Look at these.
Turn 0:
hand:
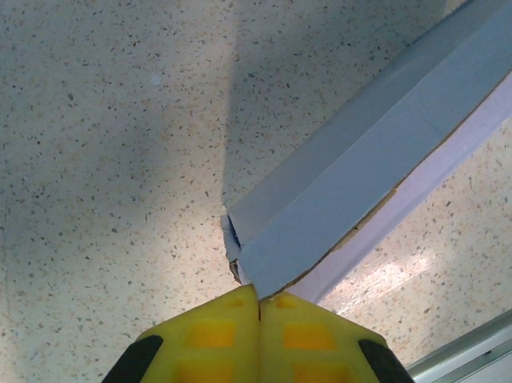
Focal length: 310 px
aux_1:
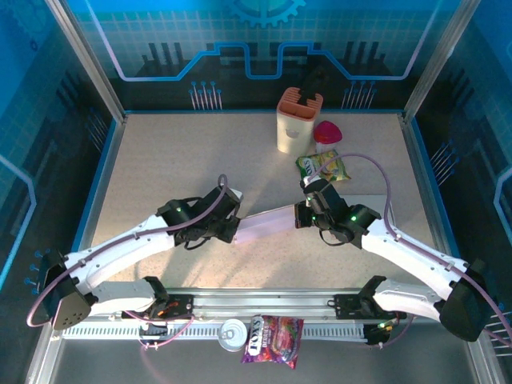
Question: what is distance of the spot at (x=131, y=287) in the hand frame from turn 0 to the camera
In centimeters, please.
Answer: About 22.8 centimetres.

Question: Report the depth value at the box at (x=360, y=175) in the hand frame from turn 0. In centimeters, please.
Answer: About 10.1 centimetres.

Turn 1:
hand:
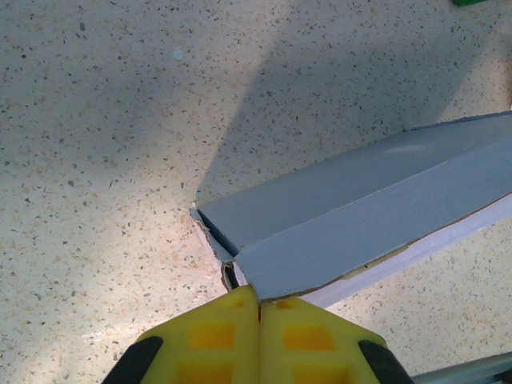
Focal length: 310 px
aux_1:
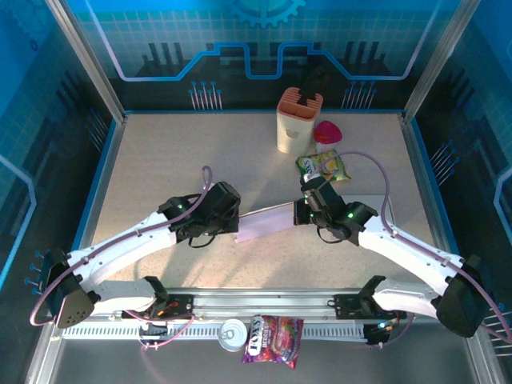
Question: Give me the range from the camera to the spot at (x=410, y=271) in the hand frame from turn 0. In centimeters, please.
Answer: About 24.1 centimetres.

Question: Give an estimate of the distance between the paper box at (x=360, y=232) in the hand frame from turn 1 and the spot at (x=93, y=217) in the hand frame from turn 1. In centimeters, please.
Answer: About 18.2 centimetres.

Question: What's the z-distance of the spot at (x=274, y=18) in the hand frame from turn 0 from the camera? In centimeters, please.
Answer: About 24.3 centimetres.

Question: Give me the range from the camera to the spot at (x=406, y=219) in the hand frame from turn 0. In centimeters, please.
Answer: About 24.2 centimetres.

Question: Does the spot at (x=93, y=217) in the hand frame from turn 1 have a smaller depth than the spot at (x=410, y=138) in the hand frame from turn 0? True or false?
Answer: False.

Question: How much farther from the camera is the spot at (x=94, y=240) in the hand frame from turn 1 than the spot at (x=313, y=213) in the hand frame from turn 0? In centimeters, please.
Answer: 11.4 centimetres.

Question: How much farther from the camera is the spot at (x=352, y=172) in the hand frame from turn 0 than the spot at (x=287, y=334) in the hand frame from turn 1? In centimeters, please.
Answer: 3.3 centimetres.

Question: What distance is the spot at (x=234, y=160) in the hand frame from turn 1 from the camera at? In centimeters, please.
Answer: About 23.7 centimetres.

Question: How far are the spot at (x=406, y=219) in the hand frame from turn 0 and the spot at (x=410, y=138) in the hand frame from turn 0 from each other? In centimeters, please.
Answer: About 15.9 centimetres.

